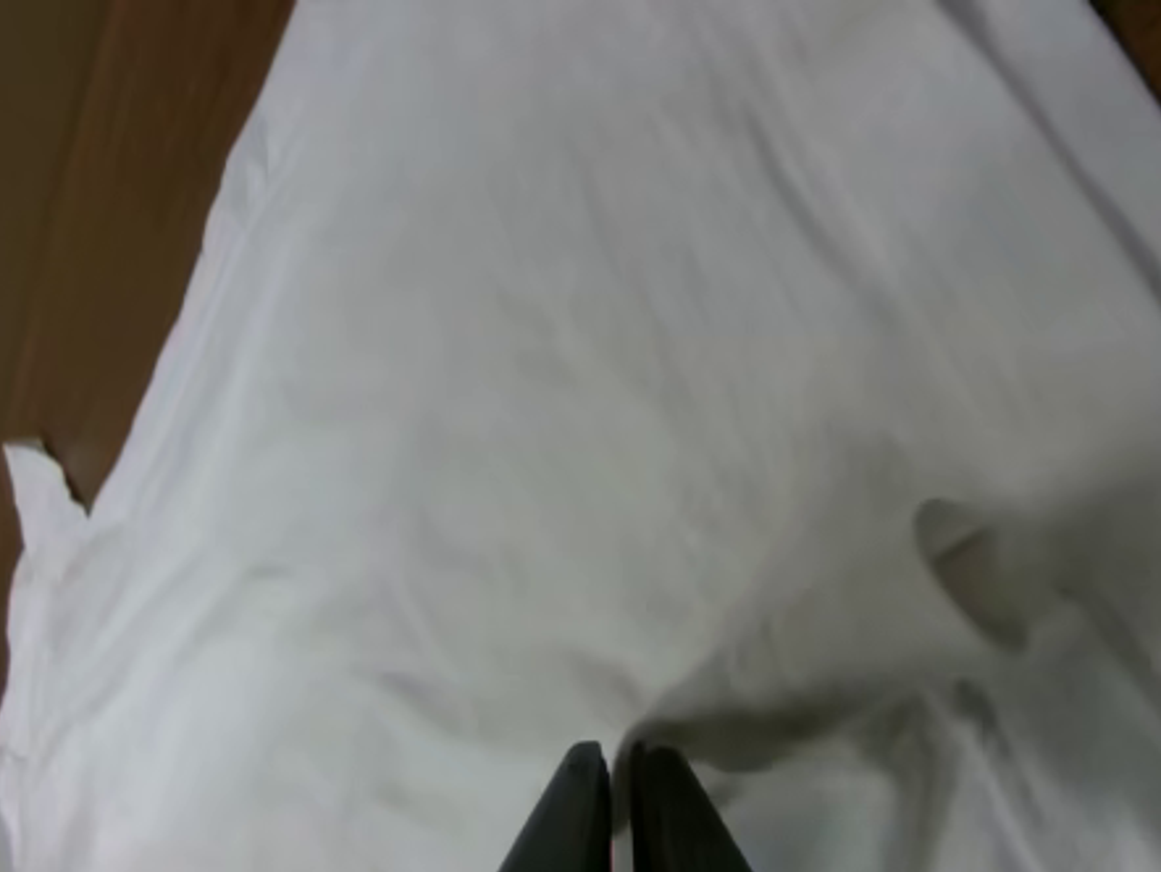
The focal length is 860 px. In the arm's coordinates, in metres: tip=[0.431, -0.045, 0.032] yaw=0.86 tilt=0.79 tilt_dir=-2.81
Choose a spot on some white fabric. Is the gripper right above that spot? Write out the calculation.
White fabric: pixel (689, 277)
Going straight down, the gripper lands at: (822, 694)
Error right in the picture: about -0.026 m
Error up in the picture: about 0.064 m
Picture right, in the arm's axes = (cos(yaw), sin(yaw)) = (cos(0.86), sin(0.86)) = (0.652, 0.758)
Picture up, in the arm's axes = (-sin(yaw), cos(yaw)) = (-0.758, 0.652)
Move = error right * picture right + error up * picture up = -0.026 * (0.652, 0.758) + 0.064 * (-0.758, 0.652) = (-0.065, 0.022) m
Goal = tip + move = (0.431, -0.045) + (-0.065, 0.022) = (0.366, -0.023) m
Distance to move = sqrt((-0.065)^2 + 0.022^2) = 0.069 m
Lined up (within 0.02 m)? 0.069 >= 0.02, so no
